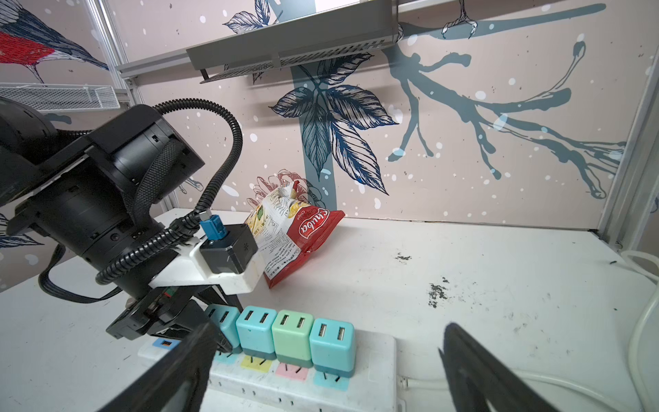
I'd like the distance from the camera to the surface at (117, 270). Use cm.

18.5

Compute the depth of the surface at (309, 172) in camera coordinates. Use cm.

65.0

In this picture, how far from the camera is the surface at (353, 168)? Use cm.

60.4

